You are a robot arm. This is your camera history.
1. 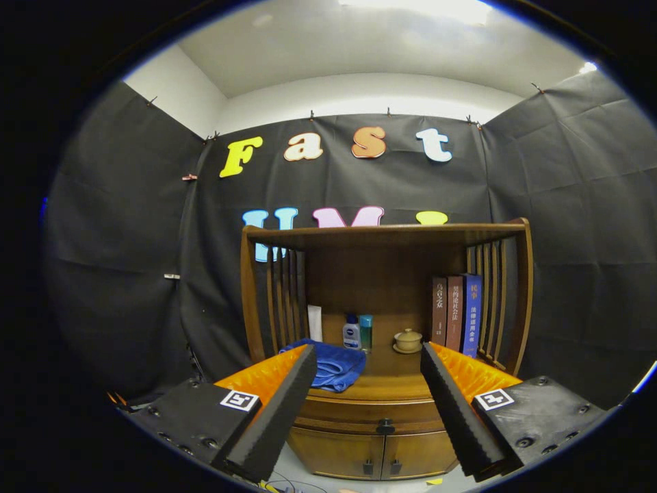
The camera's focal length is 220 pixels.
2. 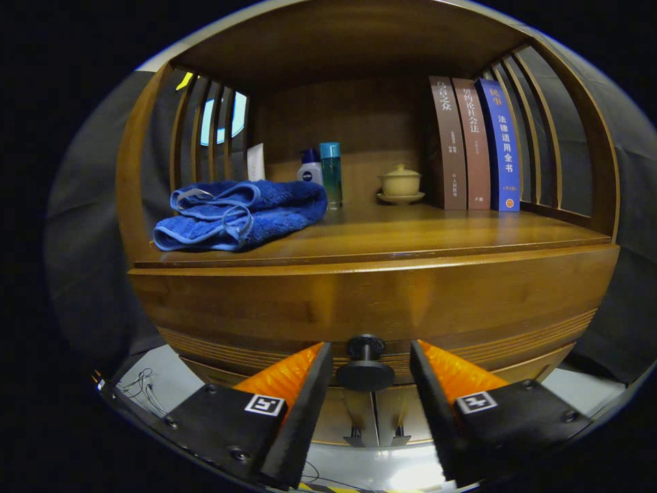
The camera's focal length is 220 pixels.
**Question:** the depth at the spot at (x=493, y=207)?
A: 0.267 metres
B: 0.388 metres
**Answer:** A

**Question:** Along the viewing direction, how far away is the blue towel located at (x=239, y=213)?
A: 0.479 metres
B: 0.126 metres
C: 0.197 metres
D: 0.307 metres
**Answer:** C

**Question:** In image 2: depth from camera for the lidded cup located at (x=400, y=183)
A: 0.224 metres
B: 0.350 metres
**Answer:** B

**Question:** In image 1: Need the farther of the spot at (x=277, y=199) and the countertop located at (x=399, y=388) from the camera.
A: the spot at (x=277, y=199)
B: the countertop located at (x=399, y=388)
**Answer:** A

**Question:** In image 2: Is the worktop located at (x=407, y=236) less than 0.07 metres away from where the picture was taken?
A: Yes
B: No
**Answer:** B

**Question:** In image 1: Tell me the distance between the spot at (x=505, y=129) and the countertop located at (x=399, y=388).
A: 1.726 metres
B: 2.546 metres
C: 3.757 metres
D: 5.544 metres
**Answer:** A

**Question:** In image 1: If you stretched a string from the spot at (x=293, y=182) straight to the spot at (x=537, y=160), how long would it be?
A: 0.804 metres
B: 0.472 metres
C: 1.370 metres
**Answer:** C

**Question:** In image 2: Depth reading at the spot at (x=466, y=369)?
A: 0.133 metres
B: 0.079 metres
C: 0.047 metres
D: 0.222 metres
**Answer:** B

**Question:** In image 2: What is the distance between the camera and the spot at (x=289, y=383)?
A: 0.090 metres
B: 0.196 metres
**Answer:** A

